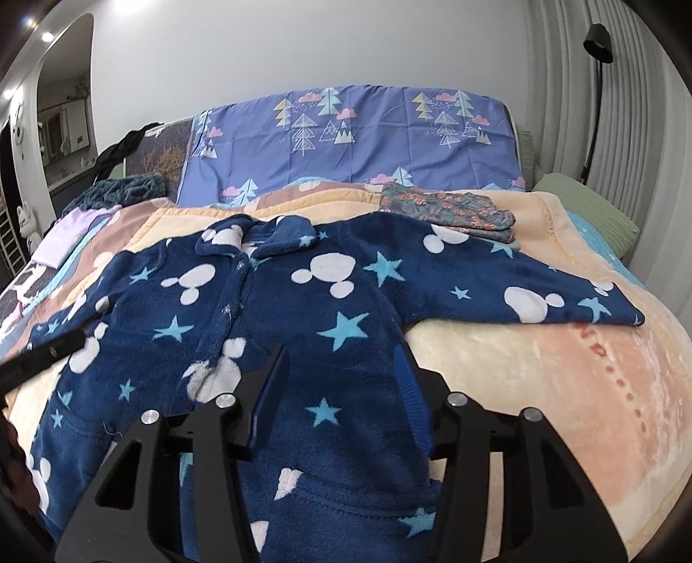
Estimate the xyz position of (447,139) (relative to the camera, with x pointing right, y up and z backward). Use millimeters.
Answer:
(436, 599, -931)

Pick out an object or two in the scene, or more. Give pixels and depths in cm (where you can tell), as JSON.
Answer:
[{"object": "peach blanket", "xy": [541, 368], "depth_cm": 19.8}, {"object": "folded floral garment", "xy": [450, 210], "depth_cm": 37.8}, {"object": "purple pillowcase", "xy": [368, 143], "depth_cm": 95.4}, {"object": "sleeve cuff", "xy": [623, 310]}]

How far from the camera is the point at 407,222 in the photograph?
1.166 feet

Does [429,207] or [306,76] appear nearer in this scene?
[429,207]

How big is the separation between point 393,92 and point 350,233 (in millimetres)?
935

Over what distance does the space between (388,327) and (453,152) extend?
0.982 metres

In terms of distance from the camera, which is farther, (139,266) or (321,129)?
(321,129)

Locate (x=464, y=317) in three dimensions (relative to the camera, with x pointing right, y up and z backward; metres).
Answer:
(0.129, -0.036, -0.260)

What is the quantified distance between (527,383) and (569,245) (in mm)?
537

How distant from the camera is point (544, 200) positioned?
55.9 centimetres

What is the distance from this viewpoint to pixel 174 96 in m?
0.946

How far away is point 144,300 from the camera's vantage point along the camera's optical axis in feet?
0.967

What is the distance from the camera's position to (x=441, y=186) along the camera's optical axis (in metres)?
0.941

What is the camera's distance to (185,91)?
93.9 cm

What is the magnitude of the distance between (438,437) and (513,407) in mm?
180

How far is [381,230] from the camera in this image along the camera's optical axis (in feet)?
1.188

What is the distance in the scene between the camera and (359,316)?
0.271 m

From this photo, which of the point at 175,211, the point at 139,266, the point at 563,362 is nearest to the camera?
the point at 563,362
